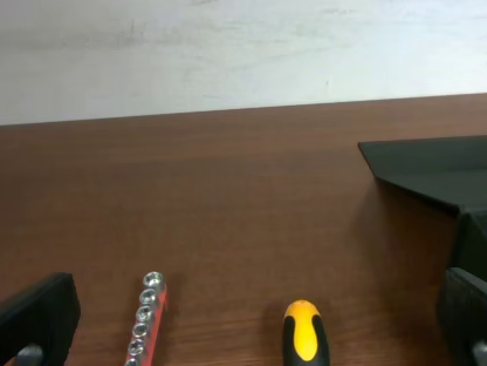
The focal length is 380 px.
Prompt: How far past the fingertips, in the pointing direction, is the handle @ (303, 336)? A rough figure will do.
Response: roughly 9 cm

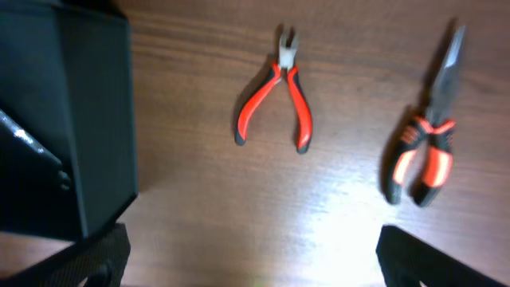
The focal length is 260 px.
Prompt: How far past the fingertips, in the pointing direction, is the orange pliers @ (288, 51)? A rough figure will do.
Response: roughly 16 cm

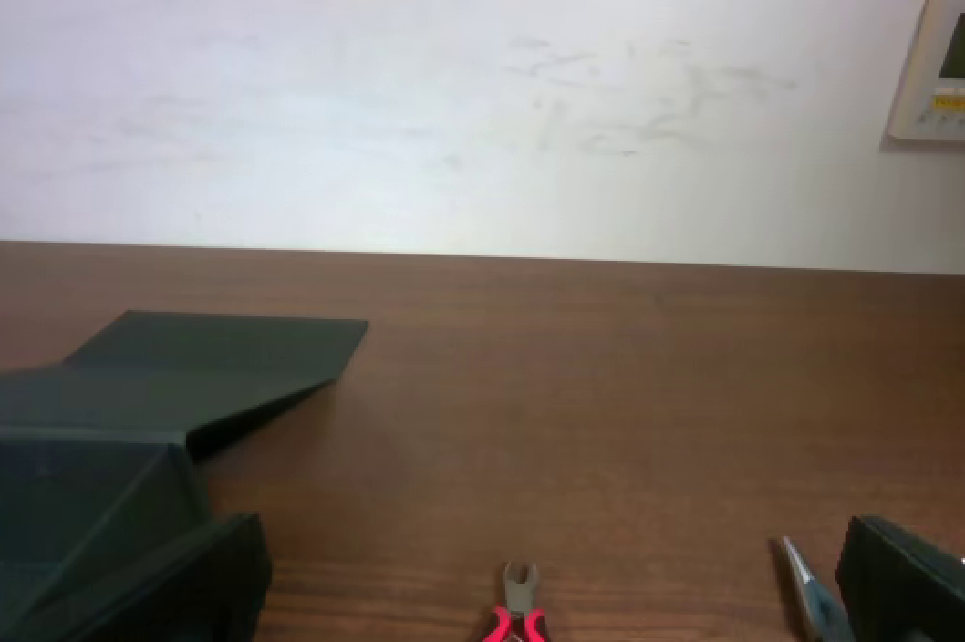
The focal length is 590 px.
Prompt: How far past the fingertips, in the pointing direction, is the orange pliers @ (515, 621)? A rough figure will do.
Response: roughly 11 cm

